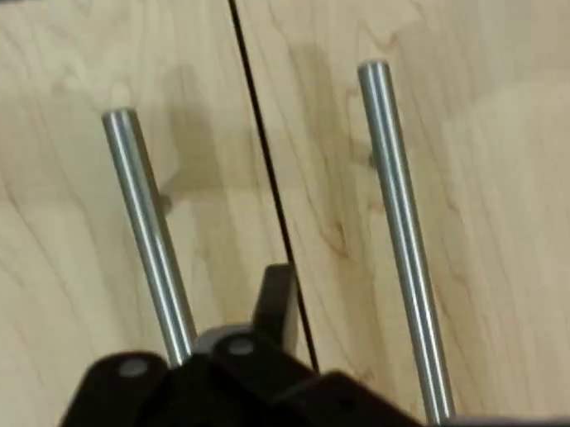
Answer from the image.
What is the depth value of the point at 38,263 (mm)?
258 millimetres from the camera.
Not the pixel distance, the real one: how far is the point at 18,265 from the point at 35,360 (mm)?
Best guess: 41 millimetres.
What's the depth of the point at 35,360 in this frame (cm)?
Maybe 26.4 centimetres.
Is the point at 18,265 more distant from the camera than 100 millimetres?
yes
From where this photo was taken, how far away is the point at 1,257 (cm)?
Maybe 25.7 centimetres.
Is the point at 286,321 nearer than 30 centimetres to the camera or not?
yes
